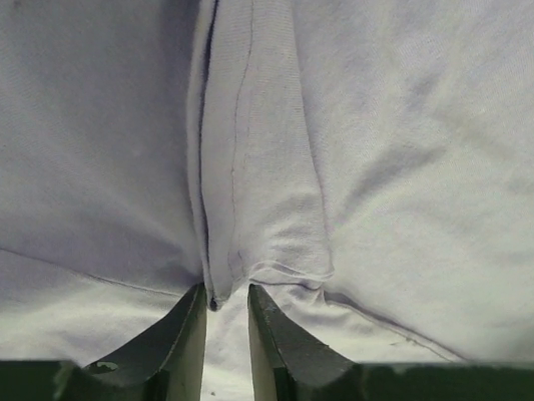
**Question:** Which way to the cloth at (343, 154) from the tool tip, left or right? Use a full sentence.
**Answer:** The side of the gripper that the cloth at (343, 154) is on is the right.

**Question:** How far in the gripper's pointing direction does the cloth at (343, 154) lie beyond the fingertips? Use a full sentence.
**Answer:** Looking down the gripper's axis, the fingertips are behind the cloth at (343, 154) by 43 mm.

